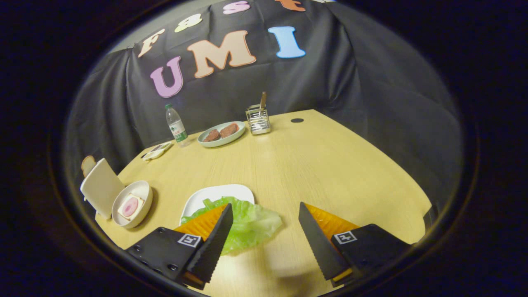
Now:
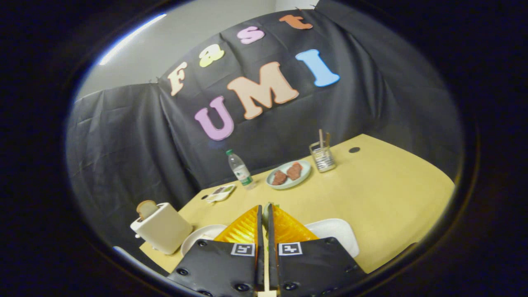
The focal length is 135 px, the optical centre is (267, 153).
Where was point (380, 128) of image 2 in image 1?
[334, 109]
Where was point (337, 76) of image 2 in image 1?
[303, 52]
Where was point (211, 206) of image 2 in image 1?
[146, 164]
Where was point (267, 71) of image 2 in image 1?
[232, 37]
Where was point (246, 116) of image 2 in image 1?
[196, 75]
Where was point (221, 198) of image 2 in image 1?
[155, 155]
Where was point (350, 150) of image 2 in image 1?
[292, 120]
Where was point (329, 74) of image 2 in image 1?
[295, 49]
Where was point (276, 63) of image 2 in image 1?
[244, 32]
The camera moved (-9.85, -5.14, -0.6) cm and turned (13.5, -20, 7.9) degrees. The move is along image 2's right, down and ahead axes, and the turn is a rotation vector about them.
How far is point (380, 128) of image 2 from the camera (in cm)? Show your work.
In image 1: (334, 109)
Lens distortion: too large to triangulate
Depth by eye ≈ 63.3 cm
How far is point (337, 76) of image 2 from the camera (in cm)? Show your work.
In image 1: (303, 52)
Lens distortion: too large to triangulate
Depth by eye ≈ 64.7 cm
